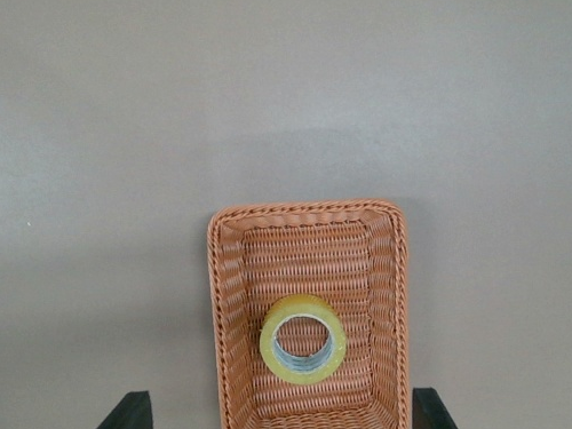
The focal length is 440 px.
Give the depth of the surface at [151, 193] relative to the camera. 59.5 cm
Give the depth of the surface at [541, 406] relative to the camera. 61.5 cm
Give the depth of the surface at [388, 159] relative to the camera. 58.8 cm
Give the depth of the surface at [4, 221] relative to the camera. 59.9 cm
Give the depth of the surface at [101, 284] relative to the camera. 60.5 cm
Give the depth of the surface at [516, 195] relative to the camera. 58.9 cm
